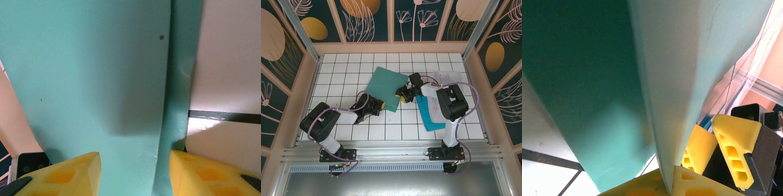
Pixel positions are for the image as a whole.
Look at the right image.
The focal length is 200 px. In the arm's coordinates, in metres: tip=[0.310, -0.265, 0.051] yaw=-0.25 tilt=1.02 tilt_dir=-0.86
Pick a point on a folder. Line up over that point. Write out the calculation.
Folder: at (570, 73)
Going straight down, the gripper lands at: (612, 134)
Offset right in the image ≈ -0.003 m
Offset up in the image ≈ 0.048 m
Image right, in the arm's axes = (cos(yaw), sin(yaw)) = (cos(-0.25), sin(-0.25)) = (0.969, -0.247)
Image up, in the arm's axes = (-sin(yaw), cos(yaw)) = (0.247, 0.969)
Move = offset right * image right + offset up * image up = -0.003 * (0.969, -0.247) + 0.048 * (0.247, 0.969) = (0.009, 0.047) m
Target = tip + move = (0.310, -0.265) + (0.009, 0.047) = (0.319, -0.218) m
Distance to move = sqrt(0.009^2 + 0.047^2) = 0.048 m
Lined up already (within 0.02 m)? 0.048 >= 0.02, so no
